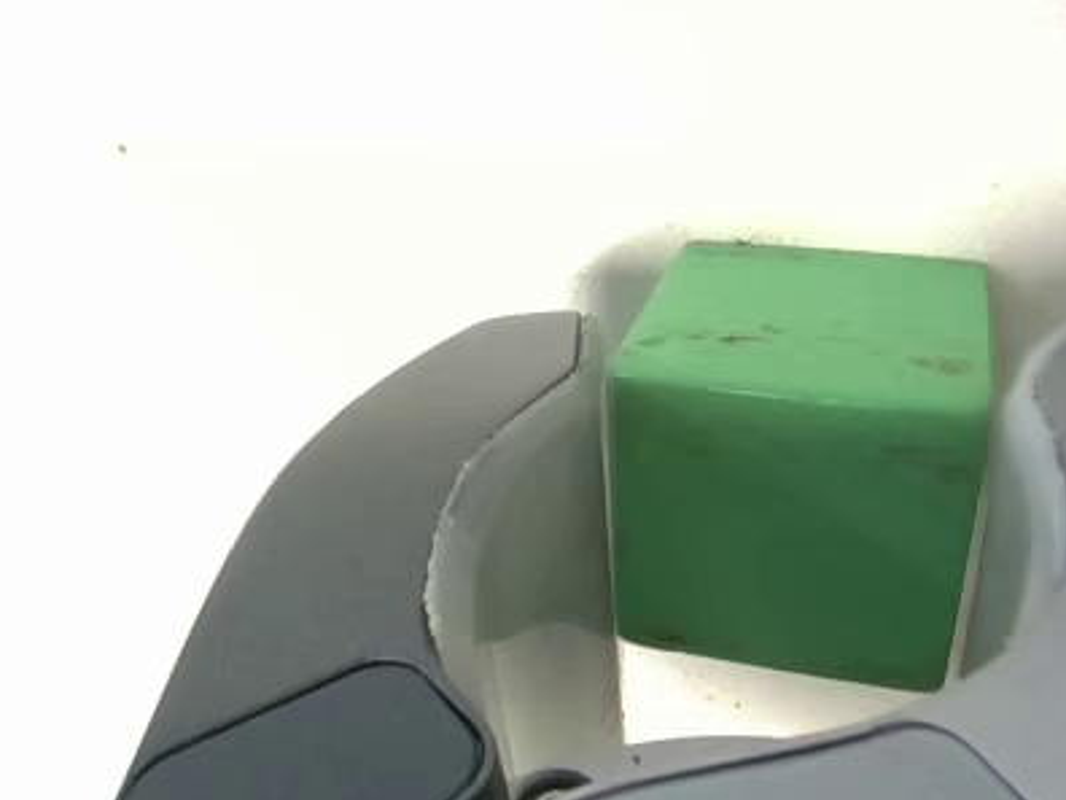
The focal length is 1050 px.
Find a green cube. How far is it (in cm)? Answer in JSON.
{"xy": [795, 391], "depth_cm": 10.8}
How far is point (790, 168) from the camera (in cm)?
13.7
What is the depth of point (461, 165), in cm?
15.0
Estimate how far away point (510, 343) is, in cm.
10.8
